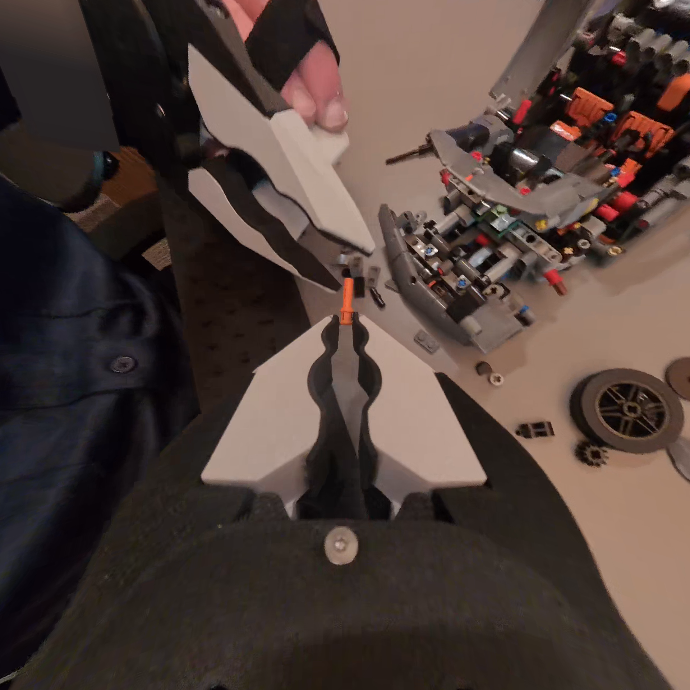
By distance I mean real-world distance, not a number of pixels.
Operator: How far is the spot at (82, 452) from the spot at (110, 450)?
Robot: roughly 1.5 centimetres
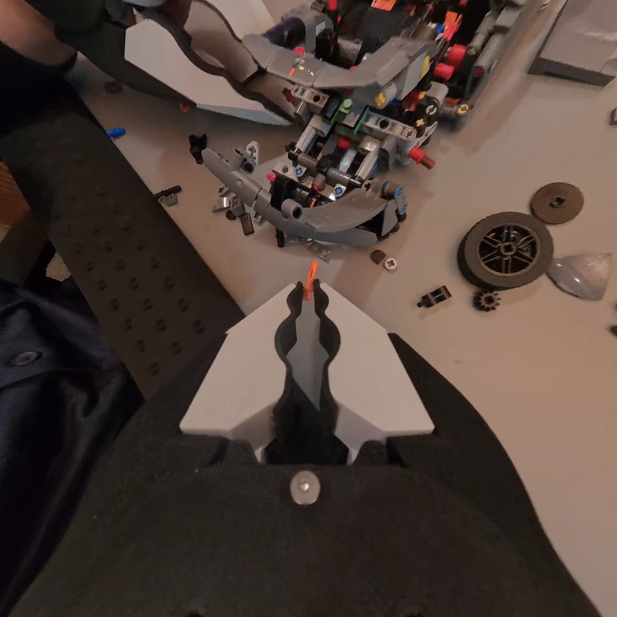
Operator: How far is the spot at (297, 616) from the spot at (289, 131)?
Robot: roughly 24.1 centimetres
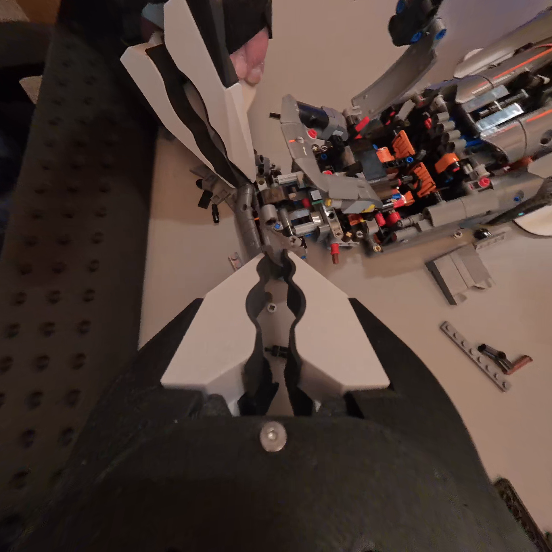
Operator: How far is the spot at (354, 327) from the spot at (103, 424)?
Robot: roughly 7.5 centimetres
